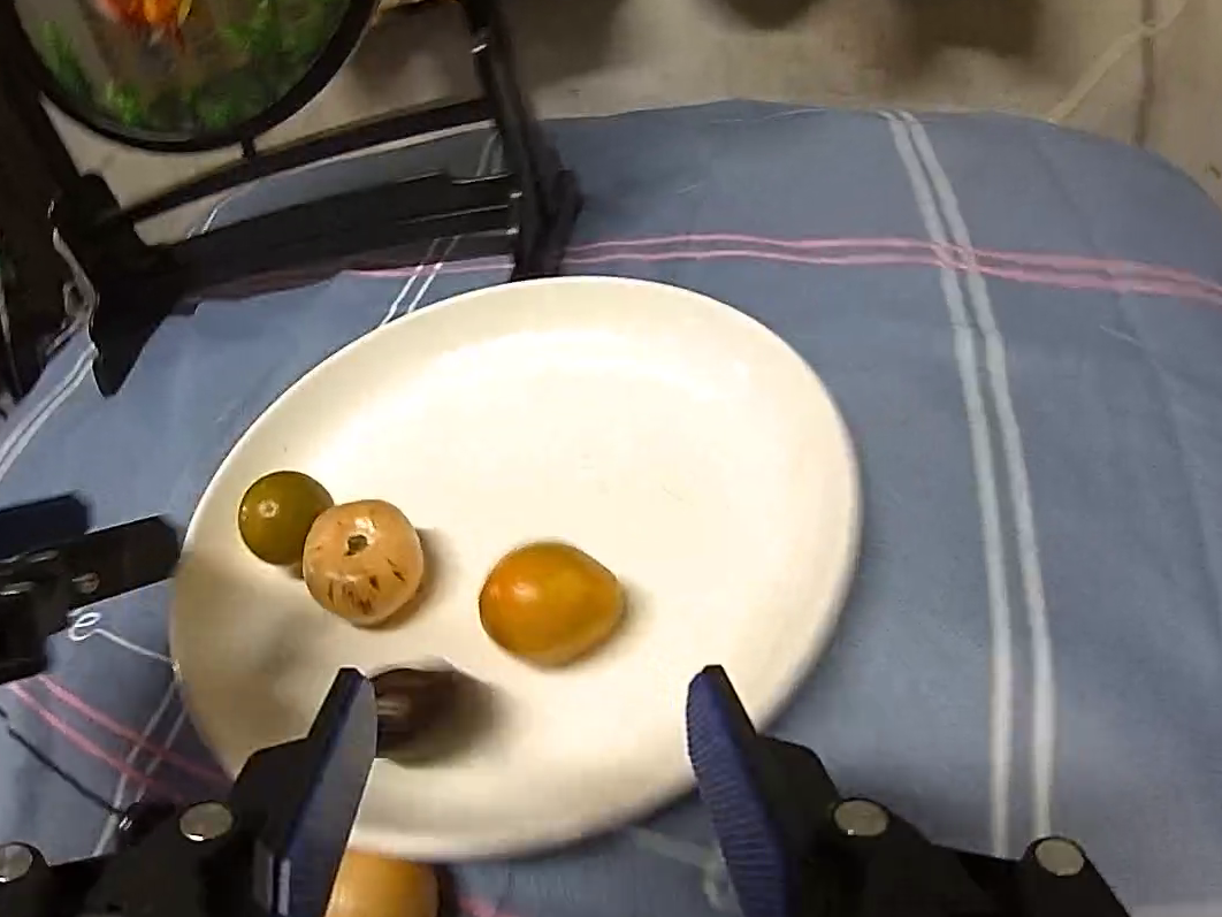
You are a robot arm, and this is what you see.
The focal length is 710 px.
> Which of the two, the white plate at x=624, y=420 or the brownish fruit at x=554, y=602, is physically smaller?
The brownish fruit
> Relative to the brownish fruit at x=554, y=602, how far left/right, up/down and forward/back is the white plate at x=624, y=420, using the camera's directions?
Right: 0.031 meters, then up: 0.062 meters, then forward: 0.080 meters
